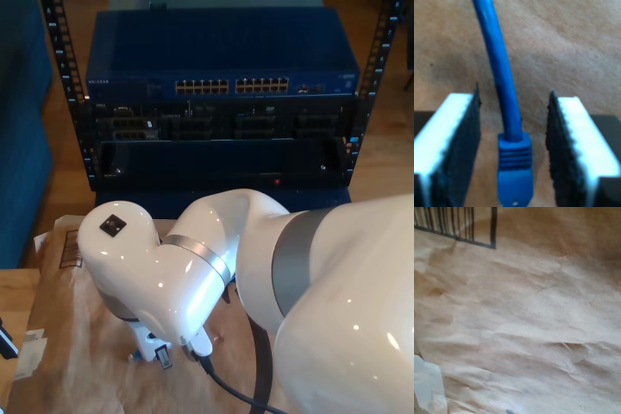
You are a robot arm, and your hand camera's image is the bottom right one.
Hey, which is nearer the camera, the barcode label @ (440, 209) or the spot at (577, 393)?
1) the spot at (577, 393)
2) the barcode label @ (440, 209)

2

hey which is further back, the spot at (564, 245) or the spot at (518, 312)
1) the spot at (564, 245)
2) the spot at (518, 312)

2

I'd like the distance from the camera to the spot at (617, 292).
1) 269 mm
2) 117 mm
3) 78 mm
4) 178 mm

4

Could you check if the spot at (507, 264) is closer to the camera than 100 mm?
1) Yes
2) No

2

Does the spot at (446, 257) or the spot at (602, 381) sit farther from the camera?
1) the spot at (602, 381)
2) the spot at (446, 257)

1

